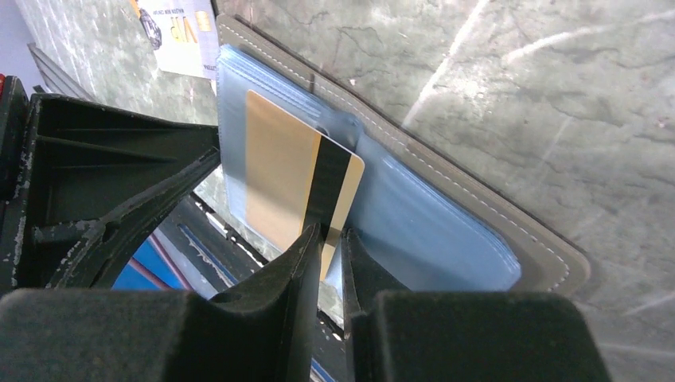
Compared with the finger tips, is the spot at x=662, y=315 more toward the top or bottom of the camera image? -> Bottom.
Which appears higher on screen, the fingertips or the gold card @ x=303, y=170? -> The gold card @ x=303, y=170.
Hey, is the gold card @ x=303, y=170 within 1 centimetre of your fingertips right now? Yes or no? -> No.
